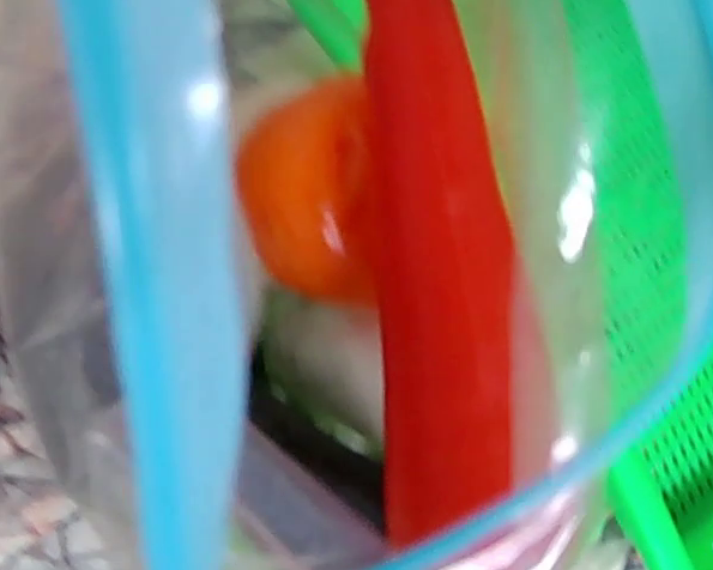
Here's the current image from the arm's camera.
From where the camera sits, does the point at (13, 83) lie nearer than the point at (404, 53)? Return a boolean. false
Which sits further from the lens, the point at (237, 17) or the point at (427, 50)? point at (237, 17)
Tell me how far into the scene the point at (46, 125) sits, measured from the camera. I need it in inches. Digits only. 14.0
How far does the point at (610, 88) lie from the point of view of this shot (inches)? Digits only. 16.1
